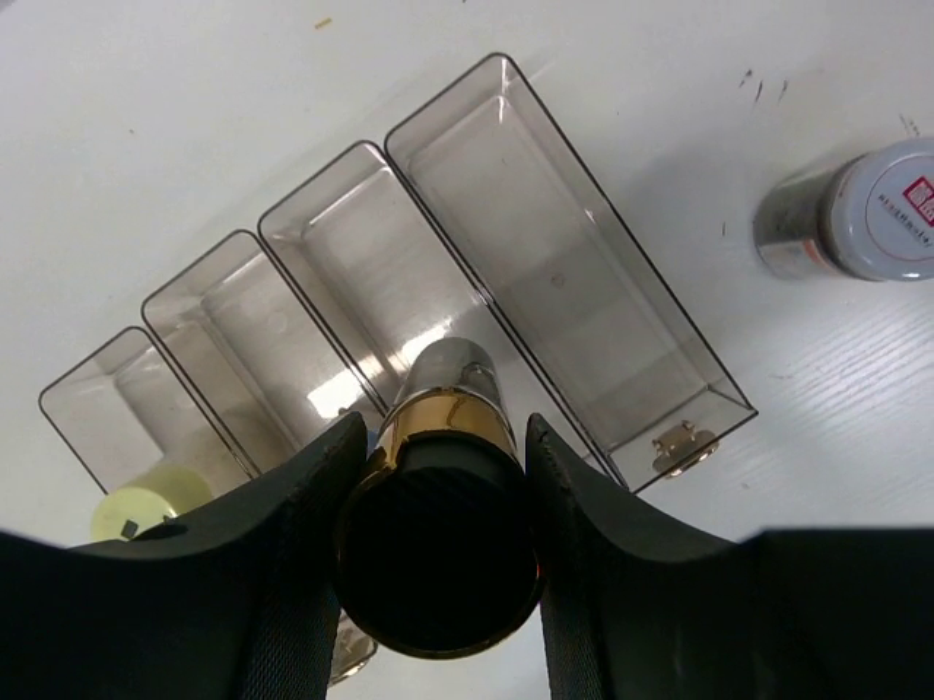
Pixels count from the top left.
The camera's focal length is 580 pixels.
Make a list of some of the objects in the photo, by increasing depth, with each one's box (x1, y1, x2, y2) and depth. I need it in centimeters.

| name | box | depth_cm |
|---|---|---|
| glass jar with lid | [754, 139, 934, 281] | 24.6 |
| pale yellow cylinder | [90, 462, 213, 541] | 27.4 |

